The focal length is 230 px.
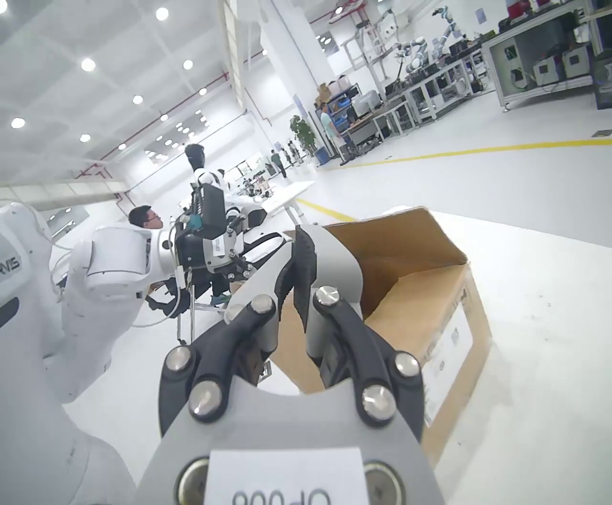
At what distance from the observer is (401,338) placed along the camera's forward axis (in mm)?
243

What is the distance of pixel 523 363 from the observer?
282mm

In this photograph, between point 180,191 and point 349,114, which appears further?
point 180,191

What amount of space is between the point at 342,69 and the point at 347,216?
558.9 cm

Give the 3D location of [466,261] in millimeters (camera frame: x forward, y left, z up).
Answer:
(274, -216, -20)

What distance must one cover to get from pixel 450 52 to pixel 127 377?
7.26 m

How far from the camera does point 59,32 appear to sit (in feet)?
11.00

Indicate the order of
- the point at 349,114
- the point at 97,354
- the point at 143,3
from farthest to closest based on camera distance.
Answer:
the point at 349,114 → the point at 143,3 → the point at 97,354

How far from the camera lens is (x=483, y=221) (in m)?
0.55

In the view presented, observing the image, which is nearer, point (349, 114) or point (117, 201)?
point (349, 114)

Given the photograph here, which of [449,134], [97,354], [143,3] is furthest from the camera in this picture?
[143,3]

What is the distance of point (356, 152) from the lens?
5.55 m

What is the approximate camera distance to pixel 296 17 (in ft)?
16.49

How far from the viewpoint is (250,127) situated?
7085 mm

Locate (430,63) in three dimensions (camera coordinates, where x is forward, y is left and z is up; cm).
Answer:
(399.0, -260.0, 343.0)

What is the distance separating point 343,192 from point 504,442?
3682 mm

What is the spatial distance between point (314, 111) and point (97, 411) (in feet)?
22.01

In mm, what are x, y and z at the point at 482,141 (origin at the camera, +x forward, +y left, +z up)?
(2348, -2088, 1143)

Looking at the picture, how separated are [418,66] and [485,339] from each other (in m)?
5.49

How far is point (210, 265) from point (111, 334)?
23.0cm

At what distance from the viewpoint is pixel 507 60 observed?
92.30 inches

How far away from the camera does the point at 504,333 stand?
327 millimetres

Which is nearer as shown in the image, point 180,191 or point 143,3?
point 143,3
